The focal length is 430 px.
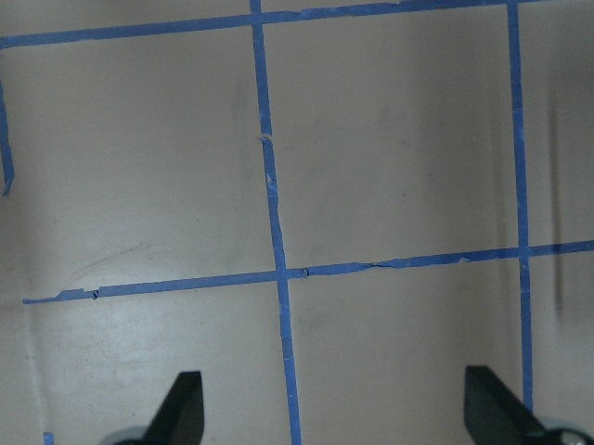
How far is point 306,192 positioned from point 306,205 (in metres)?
0.012

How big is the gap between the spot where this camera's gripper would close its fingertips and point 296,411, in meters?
0.304

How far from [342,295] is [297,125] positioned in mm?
169

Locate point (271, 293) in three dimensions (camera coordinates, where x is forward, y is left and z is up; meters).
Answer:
(0.421, 0.027, -0.069)

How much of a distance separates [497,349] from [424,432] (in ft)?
0.369

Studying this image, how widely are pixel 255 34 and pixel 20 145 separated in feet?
0.790

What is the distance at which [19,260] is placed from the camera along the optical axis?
16.16 inches

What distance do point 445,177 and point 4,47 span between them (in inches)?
16.79

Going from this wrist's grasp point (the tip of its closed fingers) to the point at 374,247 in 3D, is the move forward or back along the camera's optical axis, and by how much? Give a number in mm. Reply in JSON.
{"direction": "forward", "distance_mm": 259}

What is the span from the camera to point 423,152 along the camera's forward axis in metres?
0.411

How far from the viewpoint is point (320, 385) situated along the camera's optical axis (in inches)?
16.99

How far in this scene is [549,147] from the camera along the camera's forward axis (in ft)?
1.358

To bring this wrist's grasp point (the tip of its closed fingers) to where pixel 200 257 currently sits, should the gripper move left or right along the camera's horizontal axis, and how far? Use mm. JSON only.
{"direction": "left", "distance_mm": 106}

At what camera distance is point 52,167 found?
0.403 m

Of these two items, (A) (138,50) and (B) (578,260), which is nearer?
(A) (138,50)

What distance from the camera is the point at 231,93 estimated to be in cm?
40.1

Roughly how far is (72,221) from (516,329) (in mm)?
446

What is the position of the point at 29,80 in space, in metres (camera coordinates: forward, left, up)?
(0.394, 0.248, 0.131)

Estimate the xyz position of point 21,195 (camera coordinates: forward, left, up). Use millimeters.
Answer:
(404, 260, 26)

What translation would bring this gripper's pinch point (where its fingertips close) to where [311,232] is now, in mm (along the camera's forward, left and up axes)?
(256, 0, 48)

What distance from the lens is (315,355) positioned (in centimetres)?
42.8

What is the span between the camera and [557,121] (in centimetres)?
41.2

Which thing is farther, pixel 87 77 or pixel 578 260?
pixel 578 260

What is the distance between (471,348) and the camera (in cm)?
43.2
